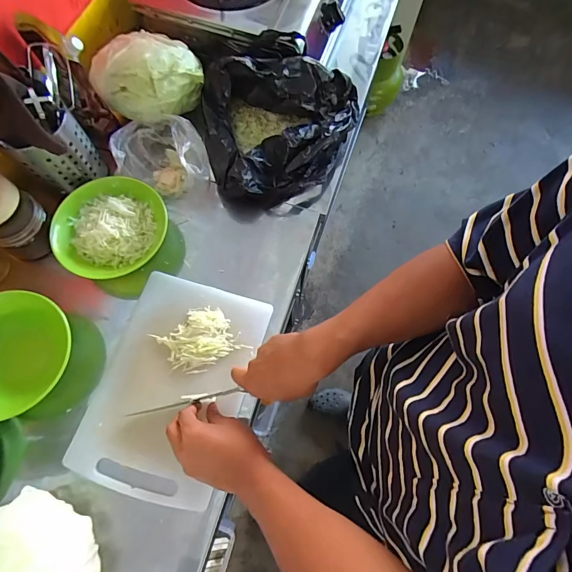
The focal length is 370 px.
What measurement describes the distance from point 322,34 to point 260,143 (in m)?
0.258

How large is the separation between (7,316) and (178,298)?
226mm

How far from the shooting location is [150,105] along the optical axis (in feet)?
2.060

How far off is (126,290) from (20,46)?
0.397m

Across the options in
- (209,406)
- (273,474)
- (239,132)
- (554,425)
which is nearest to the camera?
(554,425)

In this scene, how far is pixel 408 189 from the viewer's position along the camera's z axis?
1.559 meters

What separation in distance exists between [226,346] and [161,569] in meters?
0.298

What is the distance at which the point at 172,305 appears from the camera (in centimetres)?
59.5

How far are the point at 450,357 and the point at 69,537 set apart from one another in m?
0.491

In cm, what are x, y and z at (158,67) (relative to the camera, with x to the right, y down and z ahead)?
(-20.7, -35.6, 61.1)

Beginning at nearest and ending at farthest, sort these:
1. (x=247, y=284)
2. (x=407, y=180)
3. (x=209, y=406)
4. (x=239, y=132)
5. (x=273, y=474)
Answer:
(x=273, y=474) → (x=209, y=406) → (x=247, y=284) → (x=239, y=132) → (x=407, y=180)

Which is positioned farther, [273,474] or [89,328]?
[89,328]

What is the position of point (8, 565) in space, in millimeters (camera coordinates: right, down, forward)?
(-297, 299, 418)

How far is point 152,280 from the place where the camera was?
605 millimetres

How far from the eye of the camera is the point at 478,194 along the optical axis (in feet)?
5.086

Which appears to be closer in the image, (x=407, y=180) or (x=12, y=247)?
(x=12, y=247)

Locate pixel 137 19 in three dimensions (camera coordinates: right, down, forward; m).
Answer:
(-0.277, -0.496, 0.701)

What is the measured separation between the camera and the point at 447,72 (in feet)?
5.761

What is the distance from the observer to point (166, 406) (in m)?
0.546

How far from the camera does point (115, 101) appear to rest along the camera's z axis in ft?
2.068

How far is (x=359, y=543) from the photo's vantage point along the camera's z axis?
321 mm

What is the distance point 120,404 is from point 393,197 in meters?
1.333

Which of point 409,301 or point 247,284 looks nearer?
point 409,301
